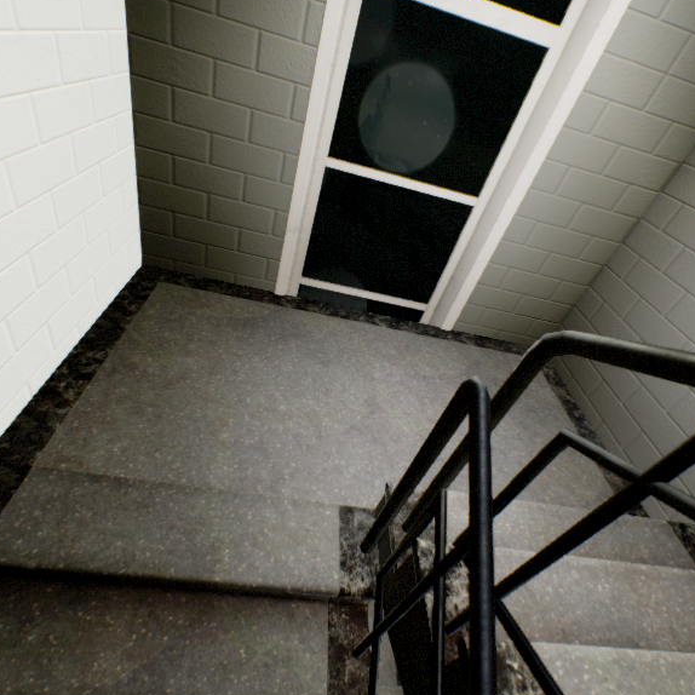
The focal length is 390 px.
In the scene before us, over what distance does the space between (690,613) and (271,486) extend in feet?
4.92

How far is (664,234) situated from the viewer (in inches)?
88.7

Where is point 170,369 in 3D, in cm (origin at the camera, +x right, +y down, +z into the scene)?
(-89, 11, 194)

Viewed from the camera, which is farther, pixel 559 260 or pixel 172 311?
pixel 559 260

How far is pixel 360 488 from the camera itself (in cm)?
172

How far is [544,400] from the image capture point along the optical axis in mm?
2586

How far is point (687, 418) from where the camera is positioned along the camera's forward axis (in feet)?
6.43

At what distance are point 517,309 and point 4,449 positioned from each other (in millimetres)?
2974

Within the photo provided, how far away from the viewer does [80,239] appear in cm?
175

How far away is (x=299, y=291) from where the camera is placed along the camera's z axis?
2.93m

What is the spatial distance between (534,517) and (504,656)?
0.85m

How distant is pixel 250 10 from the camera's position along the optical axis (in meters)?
1.74

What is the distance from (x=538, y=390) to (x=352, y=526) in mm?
1711

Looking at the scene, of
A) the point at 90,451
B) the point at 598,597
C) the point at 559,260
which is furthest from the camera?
the point at 559,260

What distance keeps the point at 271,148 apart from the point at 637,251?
7.47 feet

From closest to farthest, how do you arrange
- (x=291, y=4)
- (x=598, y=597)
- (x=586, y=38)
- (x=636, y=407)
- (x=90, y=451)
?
(x=598, y=597) < (x=90, y=451) < (x=291, y=4) < (x=586, y=38) < (x=636, y=407)

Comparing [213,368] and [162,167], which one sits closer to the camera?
[213,368]

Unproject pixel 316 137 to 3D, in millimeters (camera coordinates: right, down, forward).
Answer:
(-169, -1139, 2073)

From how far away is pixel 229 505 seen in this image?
1512mm

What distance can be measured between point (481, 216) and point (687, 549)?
79.4 inches

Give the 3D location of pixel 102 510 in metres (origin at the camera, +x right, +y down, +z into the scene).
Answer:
(-0.88, 0.58, 1.38)

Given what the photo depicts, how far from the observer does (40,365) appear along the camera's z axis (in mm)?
1638

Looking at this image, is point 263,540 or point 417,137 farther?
point 417,137
